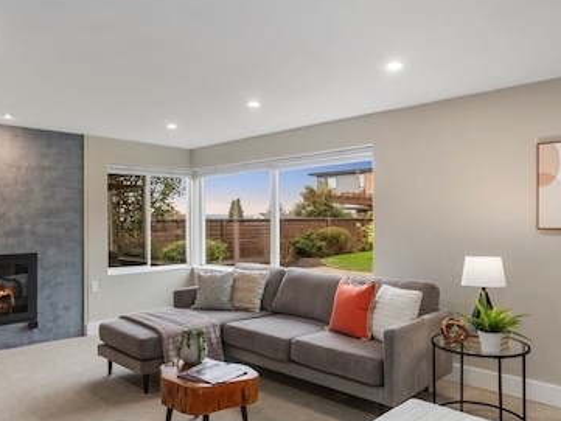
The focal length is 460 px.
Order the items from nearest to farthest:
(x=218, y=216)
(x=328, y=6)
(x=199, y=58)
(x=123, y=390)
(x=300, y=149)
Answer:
1. (x=328, y=6)
2. (x=199, y=58)
3. (x=123, y=390)
4. (x=300, y=149)
5. (x=218, y=216)

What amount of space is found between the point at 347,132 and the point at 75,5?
293cm

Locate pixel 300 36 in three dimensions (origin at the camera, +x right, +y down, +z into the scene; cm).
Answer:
(12, -97, 261)

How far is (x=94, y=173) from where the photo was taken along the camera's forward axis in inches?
218

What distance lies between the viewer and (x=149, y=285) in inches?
237

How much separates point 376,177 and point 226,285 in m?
1.84

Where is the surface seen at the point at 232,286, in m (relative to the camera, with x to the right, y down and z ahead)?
(-0.49, 0.78, 4.72)

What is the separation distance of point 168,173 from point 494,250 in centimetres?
433

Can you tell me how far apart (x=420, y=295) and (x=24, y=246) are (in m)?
4.09

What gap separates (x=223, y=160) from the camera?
20.1 ft

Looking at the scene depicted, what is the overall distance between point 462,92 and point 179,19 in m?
2.34

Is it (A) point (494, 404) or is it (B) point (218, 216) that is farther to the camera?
(B) point (218, 216)

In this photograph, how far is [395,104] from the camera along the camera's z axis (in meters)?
4.09

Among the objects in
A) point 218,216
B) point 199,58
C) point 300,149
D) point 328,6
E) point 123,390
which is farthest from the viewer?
point 218,216

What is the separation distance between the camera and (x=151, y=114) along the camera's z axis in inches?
176

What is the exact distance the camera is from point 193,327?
3.88 meters

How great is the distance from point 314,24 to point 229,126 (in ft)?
8.91

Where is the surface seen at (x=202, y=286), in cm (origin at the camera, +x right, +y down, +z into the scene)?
(-79, 78, 473)

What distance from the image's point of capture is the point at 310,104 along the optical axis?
13.5ft

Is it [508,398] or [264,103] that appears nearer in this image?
[508,398]

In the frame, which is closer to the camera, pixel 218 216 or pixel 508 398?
pixel 508 398

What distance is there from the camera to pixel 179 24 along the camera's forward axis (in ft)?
8.05

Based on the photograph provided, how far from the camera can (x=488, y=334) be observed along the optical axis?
285cm
